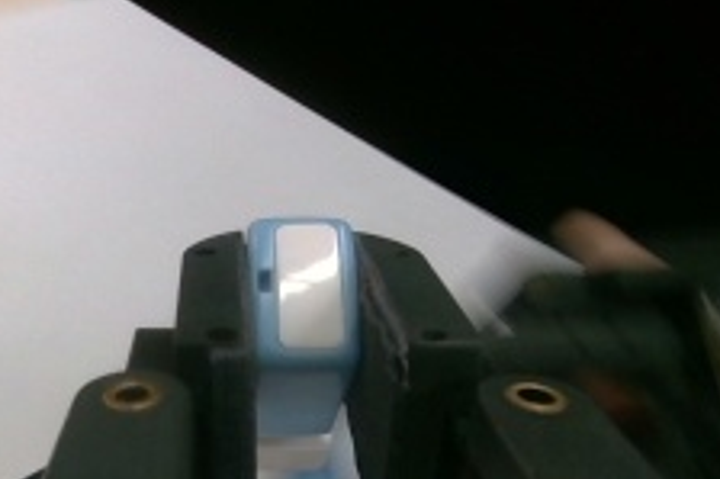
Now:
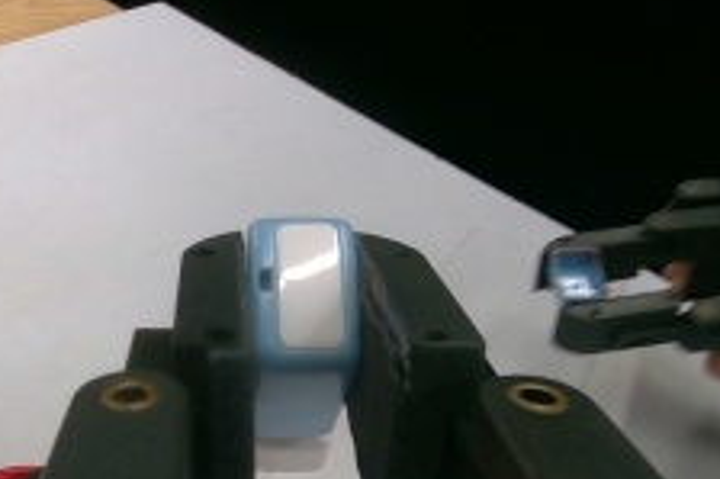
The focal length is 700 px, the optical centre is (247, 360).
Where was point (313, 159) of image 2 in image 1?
[266, 155]
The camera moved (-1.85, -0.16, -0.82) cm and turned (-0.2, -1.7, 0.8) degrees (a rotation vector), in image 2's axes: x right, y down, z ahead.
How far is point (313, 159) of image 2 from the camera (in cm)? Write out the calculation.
Match in image 1: (266, 155)
Lens distortion: small
Without the rotation = (266, 155) rotated by (0.2, 1.7, -0.8) degrees = (284, 152)
Shift in x = 284 - 313 = -29 px
Pixels from centre = 284 - 247 = 37 px
Depth = (focal length * move right - pixels from centre * move ahead) / shift = (700 * (-1.85) - 37 * (-0.82)) / (-29) = (-1295 - (-30.34)) / (-29) = -1264.66 / (-29) = 43.6 cm
